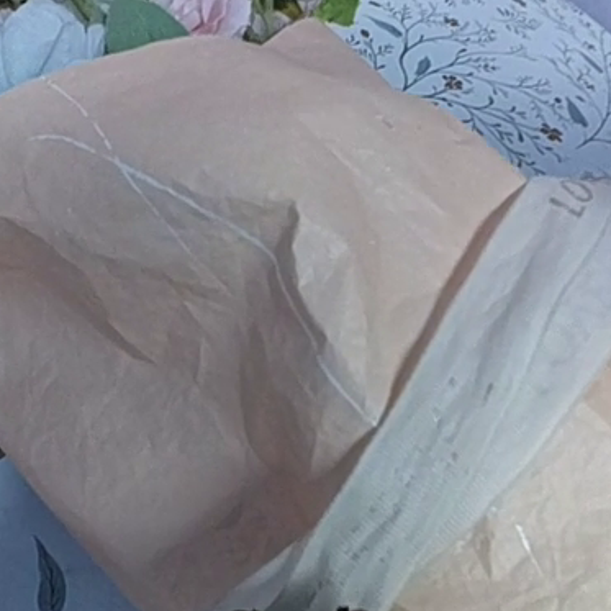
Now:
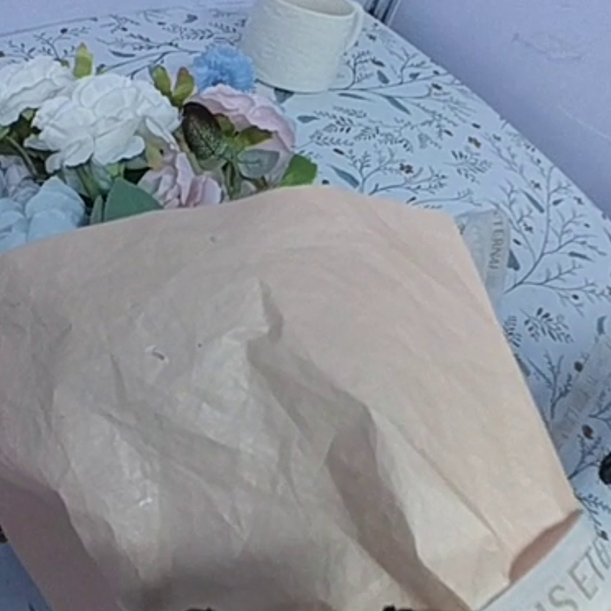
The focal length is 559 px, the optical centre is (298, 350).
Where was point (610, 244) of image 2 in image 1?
out of view
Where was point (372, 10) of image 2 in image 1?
out of view
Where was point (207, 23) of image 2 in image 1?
out of view
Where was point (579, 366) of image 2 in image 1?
out of view
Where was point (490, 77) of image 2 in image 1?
out of view
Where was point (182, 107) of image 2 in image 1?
out of view
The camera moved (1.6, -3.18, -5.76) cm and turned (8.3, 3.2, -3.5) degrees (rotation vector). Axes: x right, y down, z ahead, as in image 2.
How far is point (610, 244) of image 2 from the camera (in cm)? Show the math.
In image 1: out of view, so can't triangulate
Depth ≈ 51.7 cm
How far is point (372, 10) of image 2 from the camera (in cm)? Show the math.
In image 1: out of view, so can't triangulate
Depth ≈ 70.7 cm
